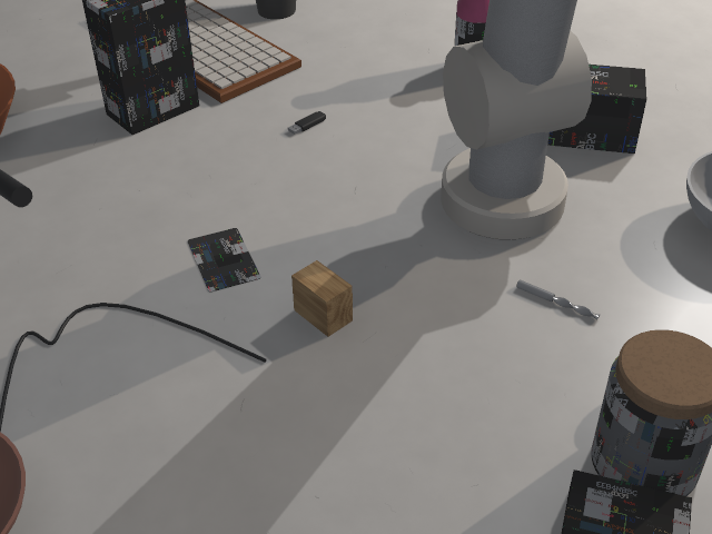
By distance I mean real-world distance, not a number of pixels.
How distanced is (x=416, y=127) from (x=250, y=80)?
224mm

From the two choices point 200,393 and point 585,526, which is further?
point 200,393

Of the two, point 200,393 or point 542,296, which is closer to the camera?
point 200,393

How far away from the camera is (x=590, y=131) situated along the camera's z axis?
1.105 m

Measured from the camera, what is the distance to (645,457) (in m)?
0.718

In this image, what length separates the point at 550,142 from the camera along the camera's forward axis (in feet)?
3.690

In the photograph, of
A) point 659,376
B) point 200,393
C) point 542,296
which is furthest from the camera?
point 542,296

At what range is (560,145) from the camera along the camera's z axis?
44.26 inches

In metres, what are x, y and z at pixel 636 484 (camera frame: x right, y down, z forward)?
(0.215, 0.167, 0.740)

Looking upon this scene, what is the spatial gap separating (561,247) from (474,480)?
30.9 centimetres

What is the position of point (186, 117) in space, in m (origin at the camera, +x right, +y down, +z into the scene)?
(-0.207, -0.183, 1.181)

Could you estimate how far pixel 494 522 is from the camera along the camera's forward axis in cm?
74.8

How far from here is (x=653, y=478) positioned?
73.0 cm

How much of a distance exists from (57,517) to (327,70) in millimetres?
706

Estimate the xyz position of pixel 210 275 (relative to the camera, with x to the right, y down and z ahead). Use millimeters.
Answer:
(-145, 8, 963)

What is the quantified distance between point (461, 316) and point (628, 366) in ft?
0.764

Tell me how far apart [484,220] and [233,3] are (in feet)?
2.034

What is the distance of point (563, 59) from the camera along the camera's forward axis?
912 millimetres

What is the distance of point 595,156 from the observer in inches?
43.73

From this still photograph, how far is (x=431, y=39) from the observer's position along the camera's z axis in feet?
4.332

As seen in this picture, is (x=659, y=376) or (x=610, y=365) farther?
(x=610, y=365)

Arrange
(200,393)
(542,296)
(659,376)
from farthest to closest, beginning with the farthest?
1. (542,296)
2. (200,393)
3. (659,376)

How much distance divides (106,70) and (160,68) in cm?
6.3
